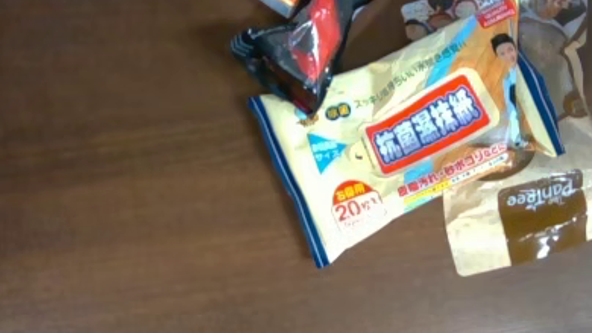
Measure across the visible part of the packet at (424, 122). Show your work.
Actual size ≈ 18.6 cm
Edges: (285, 183), (523, 80)
Size in the image = √((523 − 285)² + (183 − 80)²) = 259 px
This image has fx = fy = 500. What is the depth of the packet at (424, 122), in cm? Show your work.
Depth = focal length × actual size ÷ size in the image = 500 × 18.6 ÷ 259 = 35.9 cm
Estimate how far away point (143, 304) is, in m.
0.355
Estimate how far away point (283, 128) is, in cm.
36.6
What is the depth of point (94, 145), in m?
0.356
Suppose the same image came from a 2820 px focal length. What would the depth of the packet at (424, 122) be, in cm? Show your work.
Depth = focal length × actual size ÷ size in the image = 2820 × 18.6 ÷ 259 = 202.5 cm
